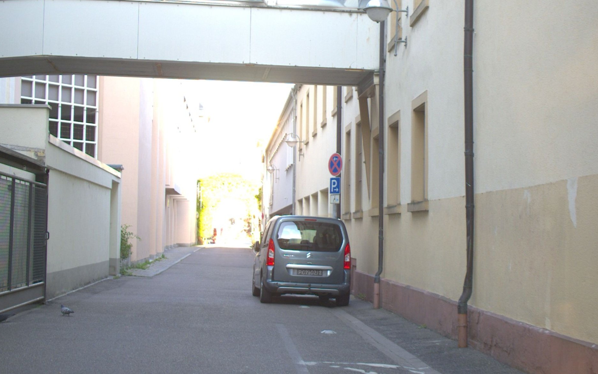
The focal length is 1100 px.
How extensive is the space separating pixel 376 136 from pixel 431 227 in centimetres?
665

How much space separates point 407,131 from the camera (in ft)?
64.7

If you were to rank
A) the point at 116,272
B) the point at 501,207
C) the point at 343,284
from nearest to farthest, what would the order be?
1. the point at 501,207
2. the point at 343,284
3. the point at 116,272

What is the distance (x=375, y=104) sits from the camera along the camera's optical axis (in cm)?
2289

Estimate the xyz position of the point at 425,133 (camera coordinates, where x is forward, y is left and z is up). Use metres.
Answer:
(17.23, -1.98, 0.84)

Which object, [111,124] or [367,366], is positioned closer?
[367,366]

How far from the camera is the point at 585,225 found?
8.94m

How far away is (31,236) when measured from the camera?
19070mm

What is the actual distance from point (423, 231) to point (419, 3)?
147 inches

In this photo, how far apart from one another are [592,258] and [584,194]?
23.0 inches

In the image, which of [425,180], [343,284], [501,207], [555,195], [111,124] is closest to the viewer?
[555,195]

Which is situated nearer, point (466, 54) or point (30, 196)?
point (466, 54)

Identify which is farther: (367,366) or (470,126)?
(470,126)

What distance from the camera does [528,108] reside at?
10.8 m

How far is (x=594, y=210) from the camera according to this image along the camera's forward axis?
28.6 ft

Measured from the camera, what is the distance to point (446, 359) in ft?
41.4

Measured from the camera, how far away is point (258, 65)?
20489 millimetres

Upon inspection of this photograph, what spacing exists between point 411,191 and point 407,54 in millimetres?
2369

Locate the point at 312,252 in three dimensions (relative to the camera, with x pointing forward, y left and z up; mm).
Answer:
(21624, -264, -1283)

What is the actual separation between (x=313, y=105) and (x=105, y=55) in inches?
928

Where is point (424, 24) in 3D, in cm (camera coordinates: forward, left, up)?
(1717, -196, 252)

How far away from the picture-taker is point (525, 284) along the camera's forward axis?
35.4ft

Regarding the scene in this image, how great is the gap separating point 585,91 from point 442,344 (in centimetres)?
606
